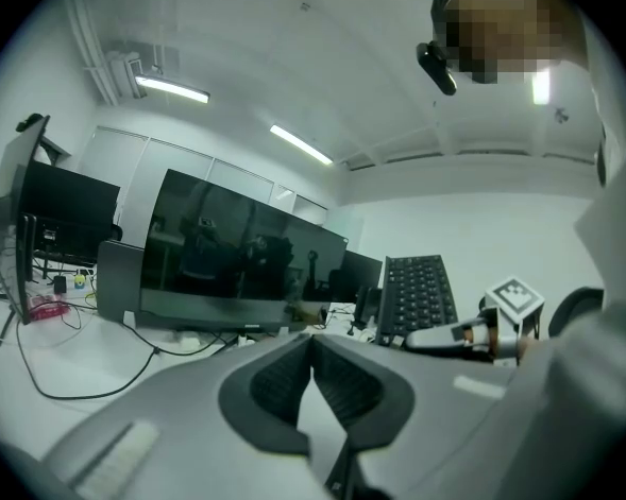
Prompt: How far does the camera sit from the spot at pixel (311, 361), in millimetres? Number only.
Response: 99

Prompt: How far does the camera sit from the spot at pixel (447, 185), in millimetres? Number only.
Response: 2207

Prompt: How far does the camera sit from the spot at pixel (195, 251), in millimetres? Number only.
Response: 331

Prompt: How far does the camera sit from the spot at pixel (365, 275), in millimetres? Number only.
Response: 1237

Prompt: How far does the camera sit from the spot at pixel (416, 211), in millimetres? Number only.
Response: 2544

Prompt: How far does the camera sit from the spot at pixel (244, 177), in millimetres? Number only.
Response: 2705

